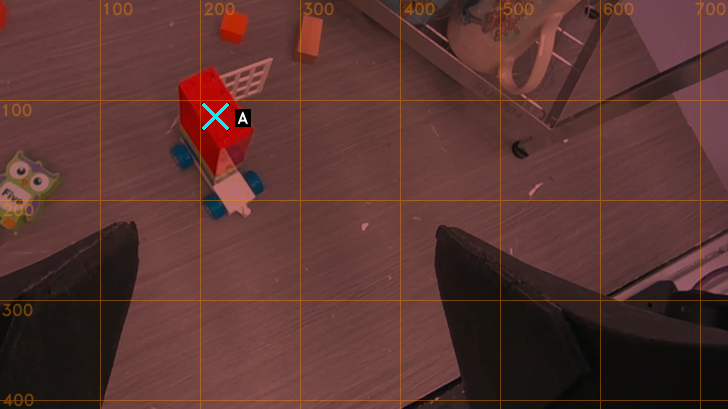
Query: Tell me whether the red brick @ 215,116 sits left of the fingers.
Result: Yep.
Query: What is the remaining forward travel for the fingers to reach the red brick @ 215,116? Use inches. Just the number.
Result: 8.2
